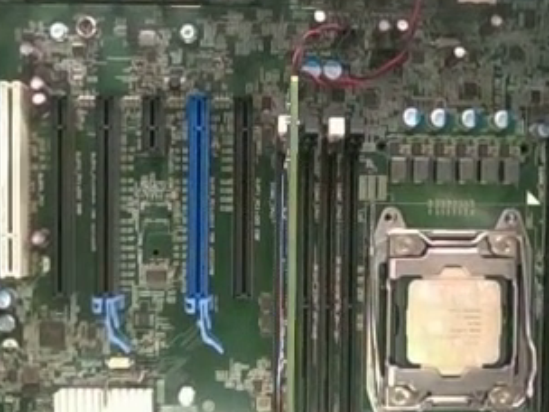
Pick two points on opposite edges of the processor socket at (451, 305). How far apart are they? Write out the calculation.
True size ≈ 8.3 cm
Opposite edges: (451, 230), (451, 411)
Size in the image = 411 - 230 = 181 px
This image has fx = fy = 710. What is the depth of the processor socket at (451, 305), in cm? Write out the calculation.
Distance = focal length × true size / size in the image = 710 × 8.3 / 181 = 32.6 cm
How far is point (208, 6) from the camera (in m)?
0.322
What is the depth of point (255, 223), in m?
0.324
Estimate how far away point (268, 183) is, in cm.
32.5
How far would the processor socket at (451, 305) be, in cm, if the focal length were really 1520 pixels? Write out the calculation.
Distance = focal length × true size / size in the image = 1520 × 8.3 / 181 = 69.7 cm
